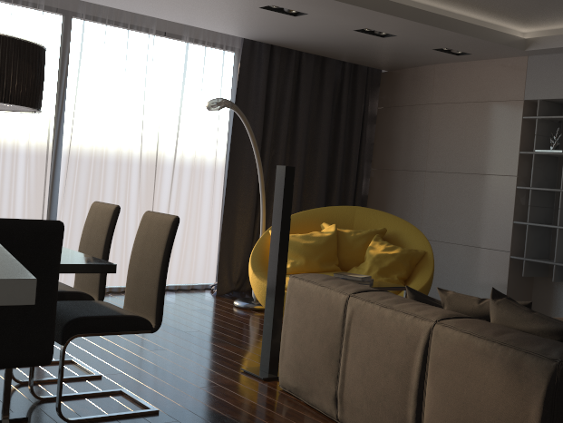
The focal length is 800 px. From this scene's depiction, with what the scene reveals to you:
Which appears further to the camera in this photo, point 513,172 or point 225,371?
point 513,172

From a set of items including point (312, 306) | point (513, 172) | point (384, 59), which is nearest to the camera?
point (312, 306)

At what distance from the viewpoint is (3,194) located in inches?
266

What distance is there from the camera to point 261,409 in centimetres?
412

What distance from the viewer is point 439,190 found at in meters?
8.02

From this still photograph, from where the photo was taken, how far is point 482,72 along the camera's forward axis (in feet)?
25.0

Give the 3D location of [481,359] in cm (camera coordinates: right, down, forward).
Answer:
(75, 55, 298)

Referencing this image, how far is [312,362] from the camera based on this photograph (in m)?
4.11

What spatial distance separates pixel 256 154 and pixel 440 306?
11.3ft

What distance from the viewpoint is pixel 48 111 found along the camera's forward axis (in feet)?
22.7

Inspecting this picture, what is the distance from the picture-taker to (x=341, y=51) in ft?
25.8

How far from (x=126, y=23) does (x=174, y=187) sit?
5.32 feet

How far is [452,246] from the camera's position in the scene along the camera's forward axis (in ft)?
25.7

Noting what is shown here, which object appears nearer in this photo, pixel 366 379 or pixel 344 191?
pixel 366 379

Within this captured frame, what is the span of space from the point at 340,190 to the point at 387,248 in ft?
8.25

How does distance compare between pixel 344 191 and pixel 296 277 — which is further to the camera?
pixel 344 191

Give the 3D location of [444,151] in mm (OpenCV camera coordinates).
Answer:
(1645, -607, 7974)

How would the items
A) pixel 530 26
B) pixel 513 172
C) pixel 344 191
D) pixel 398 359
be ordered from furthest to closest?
1. pixel 344 191
2. pixel 513 172
3. pixel 530 26
4. pixel 398 359

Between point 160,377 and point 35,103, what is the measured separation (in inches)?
68.6

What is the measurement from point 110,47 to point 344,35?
213cm

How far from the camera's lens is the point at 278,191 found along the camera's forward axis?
15.8 feet

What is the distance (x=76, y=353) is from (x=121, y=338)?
573 mm

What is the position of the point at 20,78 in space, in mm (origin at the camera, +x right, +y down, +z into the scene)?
(-1172, -598, 3614)
